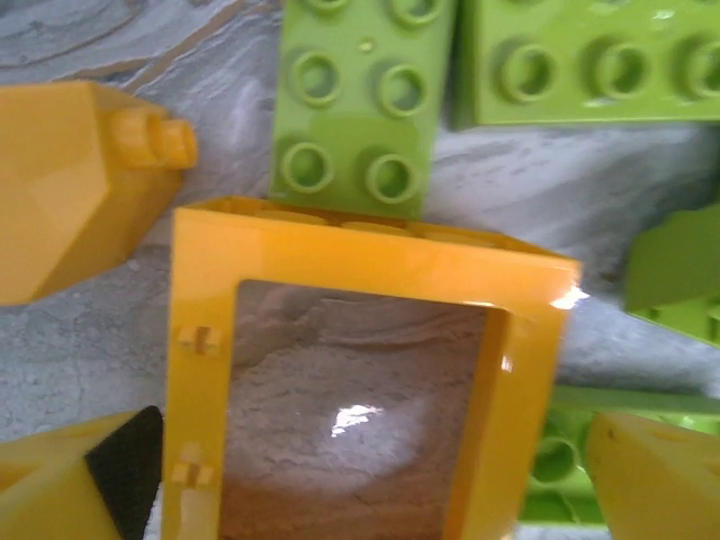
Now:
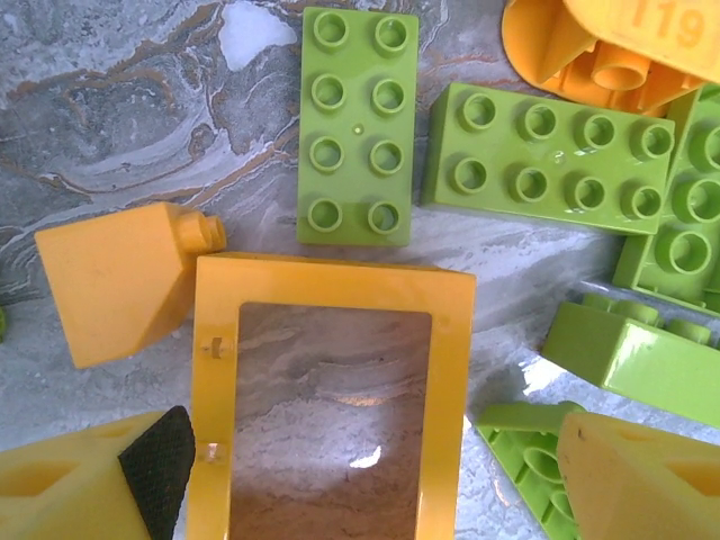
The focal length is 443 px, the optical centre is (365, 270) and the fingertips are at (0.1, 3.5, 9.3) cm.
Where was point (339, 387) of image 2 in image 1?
[349, 330]
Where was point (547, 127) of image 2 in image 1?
out of view
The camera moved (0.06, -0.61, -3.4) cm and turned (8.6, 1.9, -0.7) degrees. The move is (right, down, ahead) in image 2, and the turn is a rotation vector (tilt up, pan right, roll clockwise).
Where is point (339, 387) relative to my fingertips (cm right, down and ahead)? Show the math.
Same point in image 1: (349, 330)
Lens distortion: small
Corrected for the turn = (349, 330) rotated by (-8.6, -1.9, 0.7) degrees = (332, 400)
Shift in y = 400 - 387 = 13 px
Pixels from centre = 400 - 270 = 130 px
Depth = (focal length * move down - pixels from centre * move ahead) / shift = (443 * (-0.61) - 130 * (-3.4)) / 13 = (-270.23 - (-442)) / 13 = 171.77 / 13 = 13.2 cm
Right of the camera = (x - centre x) * depth / focal length = (339 - 365) * 13.2 / 443 = -0.8 cm
Down from the camera = (y - centre y) * depth / focal length = (387 - 270) * 13.2 / 443 = 3.5 cm
Offset = (right, down, depth) - fingertips = (-0.8, 3.5, 13.2) - (0.1, 3.5, 9.3) = (-0.9, 0.0, 3.9) cm
Between the fingers? no
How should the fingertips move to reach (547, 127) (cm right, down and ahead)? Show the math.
Same point in image 1: out of view, so can't triangulate
Depth by eye ~ 11.4 cm
Right of the camera = (x - centre x) * depth / focal length = (547 - 365) * 11.4 / 443 = 4.7 cm
Down from the camera = (y - centre y) * depth / focal length = (127 - 270) * 11.4 / 443 = -3.7 cm
Offset = (right, down, depth) - fingertips = (4.7, -3.7, 11.4) - (0.1, 3.5, 9.3) = (4.6, -7.2, 2.1) cm
Between the fingers? no
